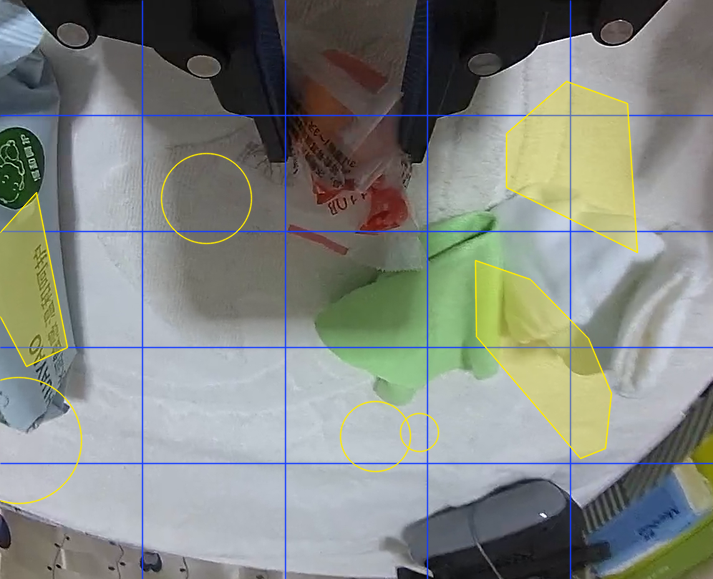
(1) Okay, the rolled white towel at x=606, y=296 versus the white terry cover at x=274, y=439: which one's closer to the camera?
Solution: The rolled white towel
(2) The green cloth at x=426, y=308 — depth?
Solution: 5.9in
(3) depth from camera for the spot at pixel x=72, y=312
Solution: 6.4in
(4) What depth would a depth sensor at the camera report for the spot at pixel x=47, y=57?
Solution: 3.9in
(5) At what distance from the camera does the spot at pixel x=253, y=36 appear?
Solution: 2.8in
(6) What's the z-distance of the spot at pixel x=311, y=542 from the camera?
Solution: 12.6in
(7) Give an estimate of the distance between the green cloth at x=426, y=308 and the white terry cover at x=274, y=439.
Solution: 4.8in
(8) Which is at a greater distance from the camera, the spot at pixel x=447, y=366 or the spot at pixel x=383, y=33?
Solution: The spot at pixel x=447, y=366
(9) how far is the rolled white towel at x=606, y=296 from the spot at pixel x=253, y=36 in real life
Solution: 4.8in
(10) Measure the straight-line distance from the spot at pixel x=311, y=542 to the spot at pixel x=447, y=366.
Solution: 9.3in
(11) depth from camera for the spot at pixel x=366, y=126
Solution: 3.9in
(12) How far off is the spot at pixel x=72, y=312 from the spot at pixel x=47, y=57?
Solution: 4.2in
